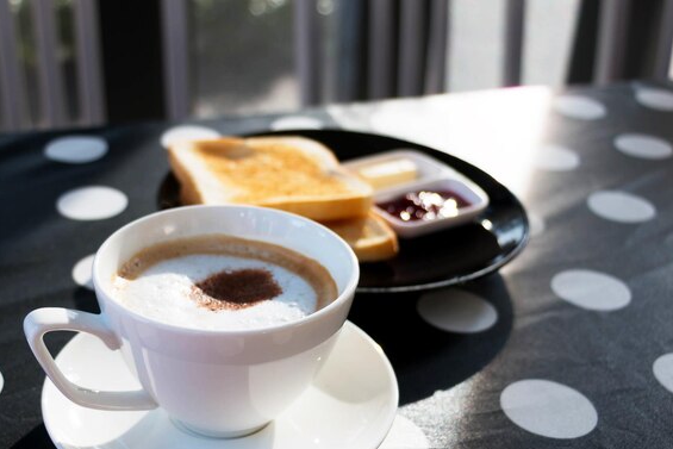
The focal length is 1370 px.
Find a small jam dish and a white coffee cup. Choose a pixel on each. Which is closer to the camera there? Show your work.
Small jam dish: at (430, 205), depth: about 79.8 cm
White coffee cup: at (207, 357), depth: about 57.2 cm
Depths: 57.2 < 79.8
Answer: white coffee cup
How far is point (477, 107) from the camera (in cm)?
97.3
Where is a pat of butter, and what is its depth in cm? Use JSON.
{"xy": [388, 173], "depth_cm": 82.3}
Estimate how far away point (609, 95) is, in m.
1.015
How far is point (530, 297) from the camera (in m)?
0.739
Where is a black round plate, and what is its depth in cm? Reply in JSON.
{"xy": [430, 248], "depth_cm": 76.6}
